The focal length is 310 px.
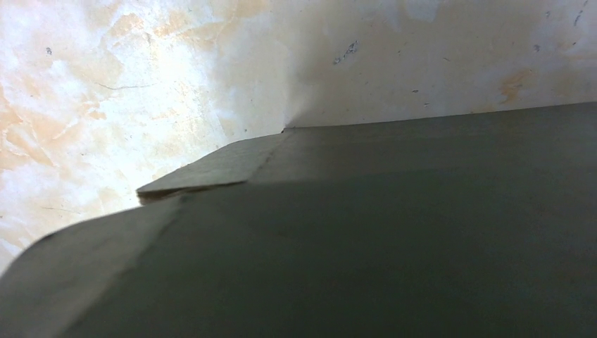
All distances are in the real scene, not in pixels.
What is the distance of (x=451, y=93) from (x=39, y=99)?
0.18 meters

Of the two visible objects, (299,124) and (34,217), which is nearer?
(299,124)

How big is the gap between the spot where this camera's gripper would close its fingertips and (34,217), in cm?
15.8

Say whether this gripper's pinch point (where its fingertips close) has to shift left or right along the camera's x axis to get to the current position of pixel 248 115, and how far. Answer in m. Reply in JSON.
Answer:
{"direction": "left", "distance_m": 0.025}

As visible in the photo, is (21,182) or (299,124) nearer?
(299,124)

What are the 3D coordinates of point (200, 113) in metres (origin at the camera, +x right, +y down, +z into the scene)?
(-0.046, -0.025, 0.137)

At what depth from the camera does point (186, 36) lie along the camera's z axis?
4.67 inches

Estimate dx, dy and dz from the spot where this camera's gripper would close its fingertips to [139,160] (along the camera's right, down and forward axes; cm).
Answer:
(-8.2, -2.3, 0.2)

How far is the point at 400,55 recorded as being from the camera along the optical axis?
122mm

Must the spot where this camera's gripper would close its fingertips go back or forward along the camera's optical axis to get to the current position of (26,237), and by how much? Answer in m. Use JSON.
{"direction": "forward", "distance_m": 0.034}

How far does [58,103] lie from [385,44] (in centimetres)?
14.5

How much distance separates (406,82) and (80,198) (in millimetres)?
178

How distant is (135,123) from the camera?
0.459 feet

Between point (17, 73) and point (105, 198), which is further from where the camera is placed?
point (105, 198)

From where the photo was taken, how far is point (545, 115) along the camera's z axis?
4.54 inches

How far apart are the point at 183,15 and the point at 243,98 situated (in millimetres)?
39

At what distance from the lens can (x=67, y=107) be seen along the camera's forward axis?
5.35 inches

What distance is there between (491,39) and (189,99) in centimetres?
12.6

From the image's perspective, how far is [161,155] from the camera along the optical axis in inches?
5.89

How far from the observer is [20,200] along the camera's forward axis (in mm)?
167

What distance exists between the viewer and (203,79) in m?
0.13

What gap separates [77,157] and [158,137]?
45 mm

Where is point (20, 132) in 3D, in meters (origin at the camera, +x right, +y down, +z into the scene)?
(-0.135, -0.018, 0.143)

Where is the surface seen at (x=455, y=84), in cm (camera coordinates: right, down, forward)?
(6.4, -3.6, 12.8)

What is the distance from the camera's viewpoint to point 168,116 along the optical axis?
5.42 inches
